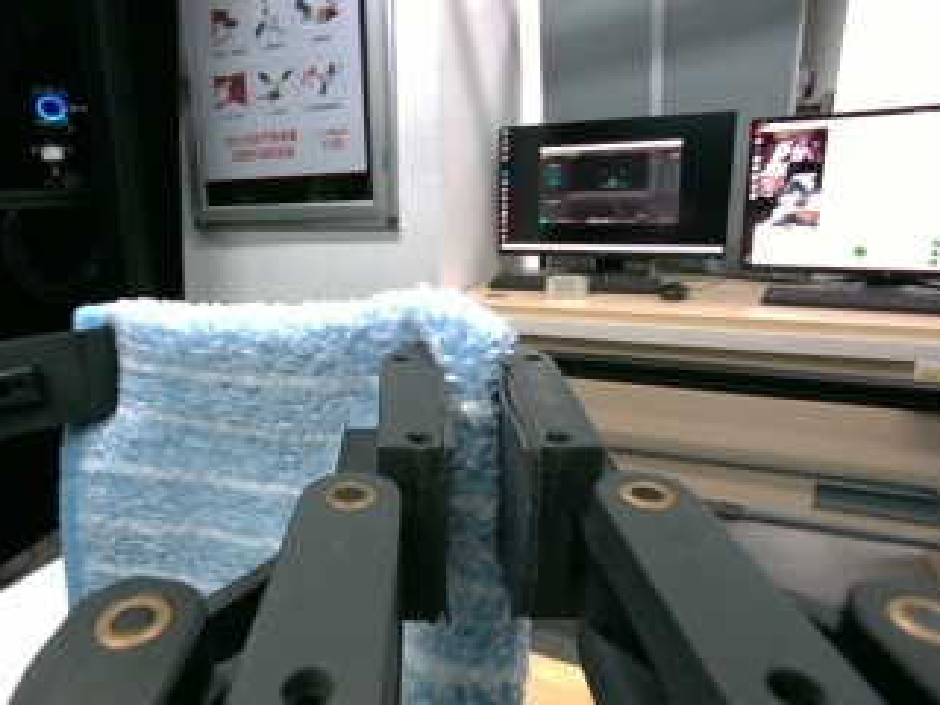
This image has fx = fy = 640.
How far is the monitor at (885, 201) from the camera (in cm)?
138.2
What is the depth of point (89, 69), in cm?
143.9
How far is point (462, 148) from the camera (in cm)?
158.4
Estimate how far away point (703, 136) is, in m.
1.578
